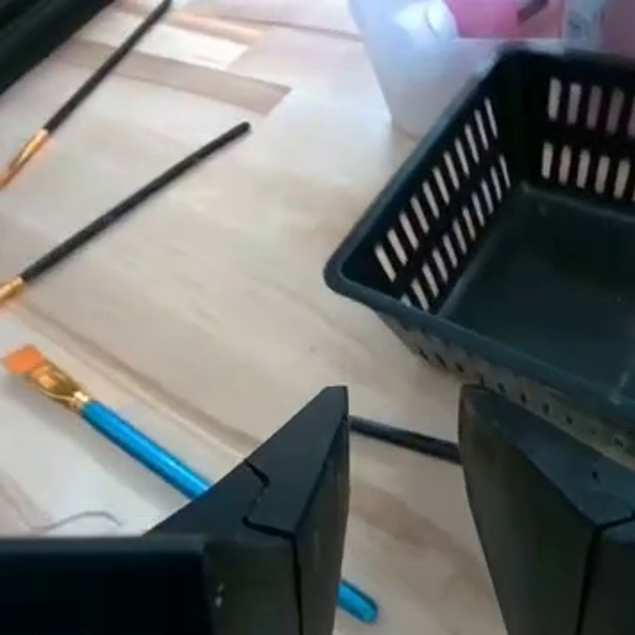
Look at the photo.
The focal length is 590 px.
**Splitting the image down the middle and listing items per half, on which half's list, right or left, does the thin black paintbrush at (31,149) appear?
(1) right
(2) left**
(2)

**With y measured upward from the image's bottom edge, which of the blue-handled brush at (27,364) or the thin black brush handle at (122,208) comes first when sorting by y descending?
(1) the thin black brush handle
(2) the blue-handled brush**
(1)

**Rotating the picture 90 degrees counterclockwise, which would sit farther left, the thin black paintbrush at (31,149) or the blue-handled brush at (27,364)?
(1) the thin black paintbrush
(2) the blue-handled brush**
(1)

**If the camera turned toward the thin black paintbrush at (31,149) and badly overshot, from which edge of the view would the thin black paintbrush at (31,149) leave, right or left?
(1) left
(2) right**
(2)

